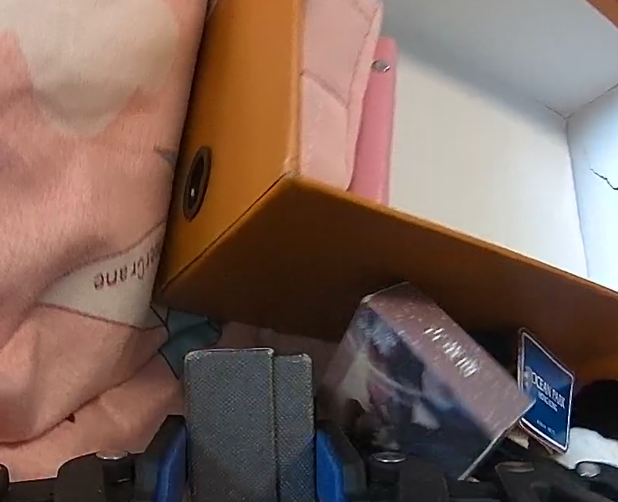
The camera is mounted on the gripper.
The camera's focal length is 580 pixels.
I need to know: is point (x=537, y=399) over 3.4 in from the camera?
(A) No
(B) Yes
(B)
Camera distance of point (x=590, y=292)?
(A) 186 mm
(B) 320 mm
(A)
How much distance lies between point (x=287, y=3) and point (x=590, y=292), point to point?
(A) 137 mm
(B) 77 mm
(A)
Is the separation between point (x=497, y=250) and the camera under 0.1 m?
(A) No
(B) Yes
(A)
